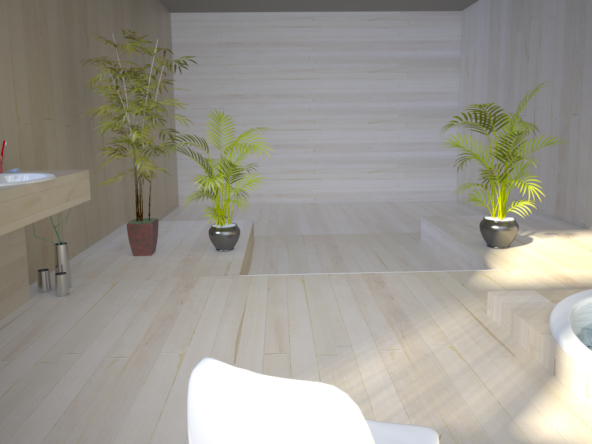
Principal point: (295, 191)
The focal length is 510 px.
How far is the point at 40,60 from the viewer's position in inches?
140

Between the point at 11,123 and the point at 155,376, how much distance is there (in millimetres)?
1964

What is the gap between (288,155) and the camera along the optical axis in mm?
8276

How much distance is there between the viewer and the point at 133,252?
4.05 metres

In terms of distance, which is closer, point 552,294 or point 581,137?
point 552,294

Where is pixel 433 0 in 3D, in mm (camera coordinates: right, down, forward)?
(1987, -2745, 7376)

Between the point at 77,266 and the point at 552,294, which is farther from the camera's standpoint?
the point at 77,266

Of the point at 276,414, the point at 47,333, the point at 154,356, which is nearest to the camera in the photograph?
the point at 276,414

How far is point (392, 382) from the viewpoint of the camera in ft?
6.67

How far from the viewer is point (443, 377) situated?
2071 millimetres

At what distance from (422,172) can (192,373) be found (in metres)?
7.94

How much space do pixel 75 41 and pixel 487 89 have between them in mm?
5362

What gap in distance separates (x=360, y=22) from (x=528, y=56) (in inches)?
114

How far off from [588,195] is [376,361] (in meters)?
3.63

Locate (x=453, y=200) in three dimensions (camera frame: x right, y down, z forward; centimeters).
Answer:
(259, 16, 841)

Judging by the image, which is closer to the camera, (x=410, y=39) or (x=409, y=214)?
(x=409, y=214)

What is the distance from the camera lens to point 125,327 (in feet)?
8.61

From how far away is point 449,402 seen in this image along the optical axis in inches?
74.1

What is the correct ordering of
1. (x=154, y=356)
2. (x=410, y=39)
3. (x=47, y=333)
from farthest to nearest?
1. (x=410, y=39)
2. (x=47, y=333)
3. (x=154, y=356)

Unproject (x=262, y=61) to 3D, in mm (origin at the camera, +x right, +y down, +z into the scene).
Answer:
(-524, -2044, 8064)

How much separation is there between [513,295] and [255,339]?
1355 mm

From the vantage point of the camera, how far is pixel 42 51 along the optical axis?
11.7ft

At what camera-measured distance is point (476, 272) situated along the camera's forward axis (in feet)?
11.5
